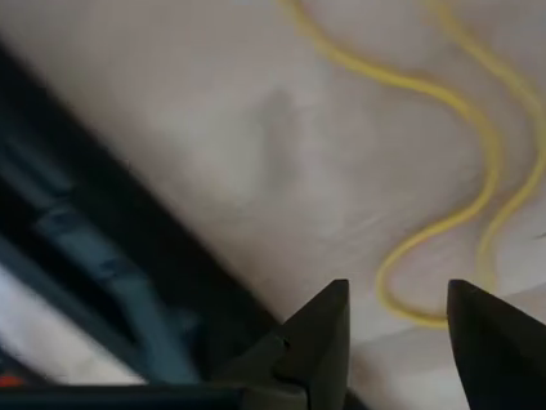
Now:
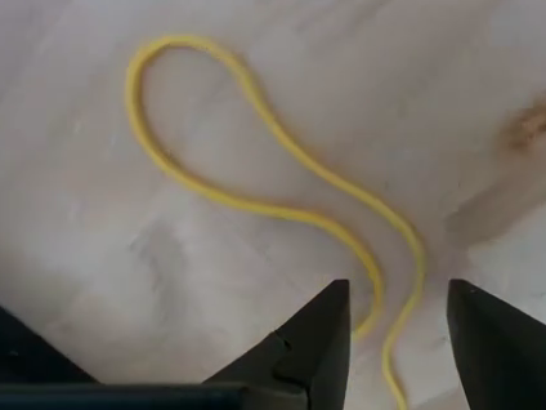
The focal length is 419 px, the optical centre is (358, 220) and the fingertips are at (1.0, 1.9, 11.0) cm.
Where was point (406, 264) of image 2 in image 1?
[528, 150]
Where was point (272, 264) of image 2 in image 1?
[384, 136]
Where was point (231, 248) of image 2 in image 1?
[346, 117]
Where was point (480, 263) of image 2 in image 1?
out of view
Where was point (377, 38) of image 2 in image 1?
out of view
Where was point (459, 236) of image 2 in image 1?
out of view
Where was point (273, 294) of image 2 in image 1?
[377, 165]
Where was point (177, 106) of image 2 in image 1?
out of view
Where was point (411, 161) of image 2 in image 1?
out of view
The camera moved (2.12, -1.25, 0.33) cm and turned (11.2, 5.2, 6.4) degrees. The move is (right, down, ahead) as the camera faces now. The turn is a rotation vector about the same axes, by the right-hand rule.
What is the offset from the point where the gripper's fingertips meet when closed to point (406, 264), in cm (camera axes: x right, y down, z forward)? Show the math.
Match in image 1: (528, 150)
Lens distortion: small
With the camera's turn undone = (528, 150) rotated by (-11.2, -5.2, -6.4) degrees = (479, 218)
Shift in x = 479 − 406 = 73 px
Pixels from centre = 479 − 358 = 121 px
Depth = (focal length × move right − pixels from centre × move ahead) ÷ shift = (419 × 2.12 − 121 × 0.33) ÷ 73 = (888.28 − 39.93) ÷ 73 = 848.35 ÷ 73 = 11.6 cm
Right of the camera = (x − centre x) × depth ÷ focal length = (406 − 358) × 11.6 ÷ 419 = 1.3 cm
Down from the camera = (y − centre y) × depth ÷ focal length = (264 − 220) × 11.6 ÷ 419 = 1.2 cm
From the fingertips = (right, down, depth) − fingertips = (1.3, 1.2, 11.6) − (1.0, 1.9, 11.0) = (0.3, -0.7, 0.6) cm
Between the fingers? maybe
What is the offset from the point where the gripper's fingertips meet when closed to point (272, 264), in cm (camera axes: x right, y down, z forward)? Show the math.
Match in image 1: (384, 136)
Lens distortion: small
With the camera's turn undone = (384, 136) rotated by (-11.2, -5.2, -6.4) degrees = (341, 219)
Shift in x = 341 − 272 = 69 px
Pixels from centre = 341 − 358 = -17 px
Depth = (focal length × move right − pixels from centre × move ahead) ÷ shift = (419 × 2.12 − (-17) × 0.33) ÷ 69 = (888.28 − (-5.61)) ÷ 69 = 893.89 ÷ 69 = 13.0 cm
Right of the camera = (x − centre x) × depth ÷ focal length = (272 − 358) × 13.0 ÷ 419 = -2.7 cm
Down from the camera = (y − centre y) × depth ÷ focal length = (264 − 220) × 13.0 ÷ 419 = 1.4 cm
From the fingertips = (right, down, depth) − fingertips = (-2.7, 1.4, 13.0) − (1.0, 1.9, 11.0) = (-3.7, -0.5, 2.0) cm
Between the fingers? no
